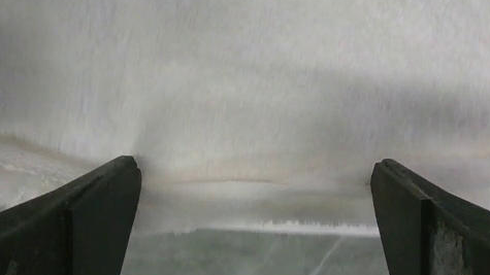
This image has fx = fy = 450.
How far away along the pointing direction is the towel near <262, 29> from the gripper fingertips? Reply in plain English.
Projected onto the approach axis, the distance from the fingertips to the towel near <262, 29> comes to 3 centimetres.
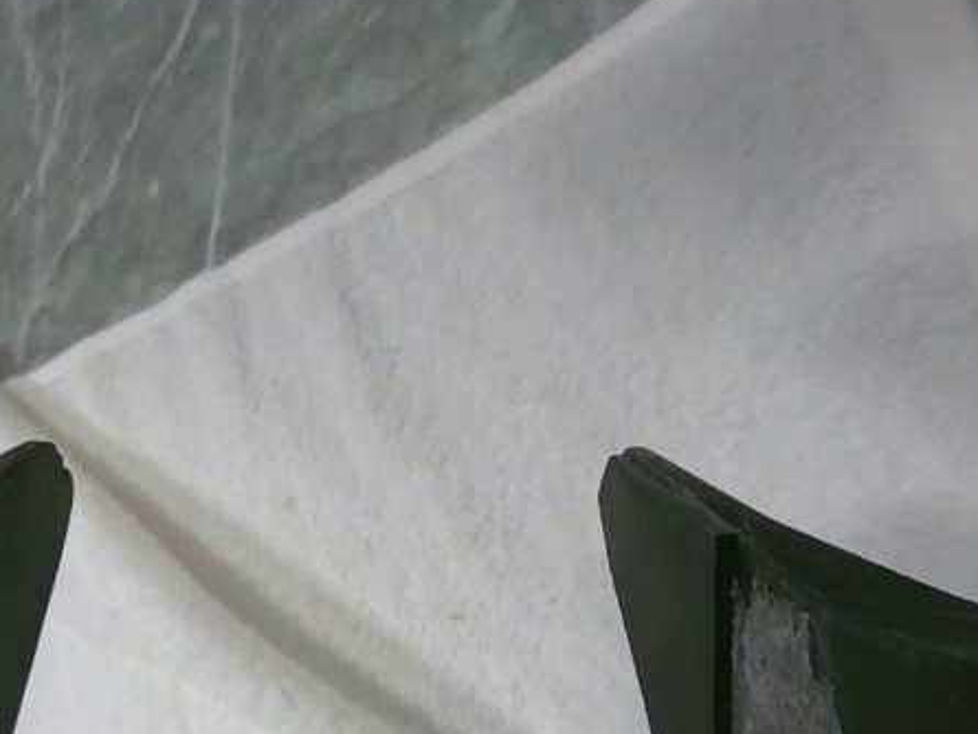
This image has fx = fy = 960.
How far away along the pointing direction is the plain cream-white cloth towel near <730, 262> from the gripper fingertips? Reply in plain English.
Projected onto the approach axis, the distance from the fingertips to the plain cream-white cloth towel near <730, 262> comes to 5 centimetres.
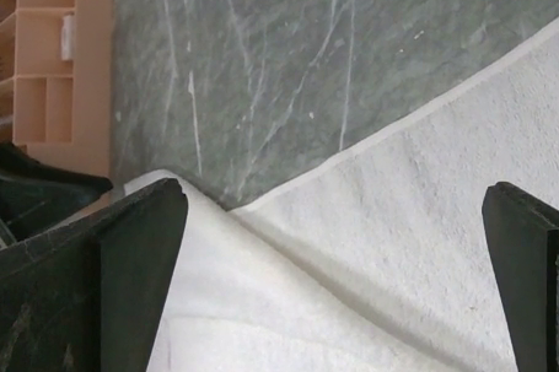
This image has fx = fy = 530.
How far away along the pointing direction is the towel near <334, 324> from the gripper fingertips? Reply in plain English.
Projected onto the approach axis, the distance from the fingertips to the towel near <334, 324> comes to 3 centimetres.
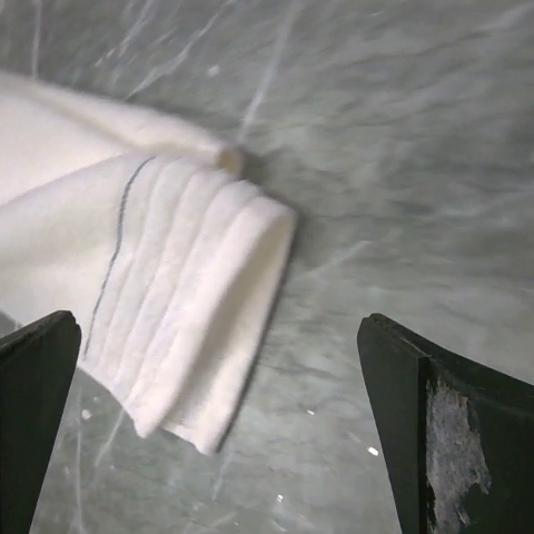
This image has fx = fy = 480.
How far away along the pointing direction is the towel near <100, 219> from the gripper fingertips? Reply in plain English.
Projected onto the approach axis, the distance from the fingertips to the towel near <100, 219> comes to 10 centimetres.
